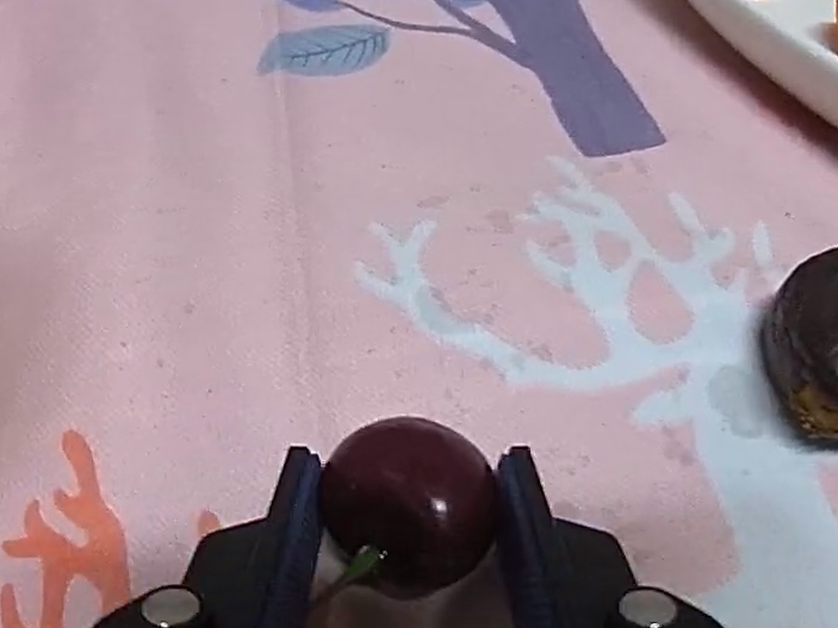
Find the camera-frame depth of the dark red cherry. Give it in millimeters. about 105 mm
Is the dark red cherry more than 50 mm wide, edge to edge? no
